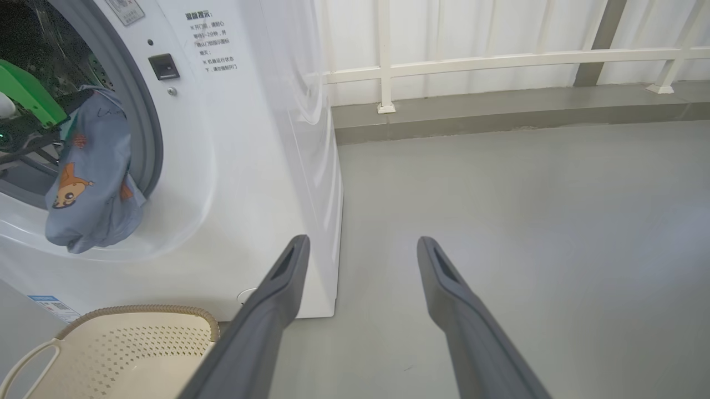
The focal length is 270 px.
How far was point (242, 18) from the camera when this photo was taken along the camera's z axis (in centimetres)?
20.7

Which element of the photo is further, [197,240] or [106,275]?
[106,275]

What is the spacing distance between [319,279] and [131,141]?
0.30m

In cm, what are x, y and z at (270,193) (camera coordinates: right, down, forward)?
(-9.9, -0.7, 31.3)

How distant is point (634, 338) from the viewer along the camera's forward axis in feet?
1.36

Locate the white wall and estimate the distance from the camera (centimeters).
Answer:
[499, 27], 90.7 centimeters

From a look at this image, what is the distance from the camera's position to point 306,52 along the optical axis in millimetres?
407

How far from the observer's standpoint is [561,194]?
0.71 meters

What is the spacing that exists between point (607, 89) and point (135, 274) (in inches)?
64.15

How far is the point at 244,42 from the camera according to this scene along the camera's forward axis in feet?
0.71

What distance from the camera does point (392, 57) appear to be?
956 mm

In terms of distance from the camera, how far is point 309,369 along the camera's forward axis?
0.45 metres

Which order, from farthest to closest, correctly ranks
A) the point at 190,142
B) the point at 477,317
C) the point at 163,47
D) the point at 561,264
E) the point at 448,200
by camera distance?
the point at 448,200
the point at 561,264
the point at 190,142
the point at 163,47
the point at 477,317

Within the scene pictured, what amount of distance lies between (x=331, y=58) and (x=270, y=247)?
787mm

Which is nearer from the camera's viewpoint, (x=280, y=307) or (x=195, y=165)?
(x=280, y=307)

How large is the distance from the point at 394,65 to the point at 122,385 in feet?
3.63

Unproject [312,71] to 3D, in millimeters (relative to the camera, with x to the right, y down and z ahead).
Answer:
(-72, -210, 441)

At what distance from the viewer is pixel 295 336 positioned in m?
0.49
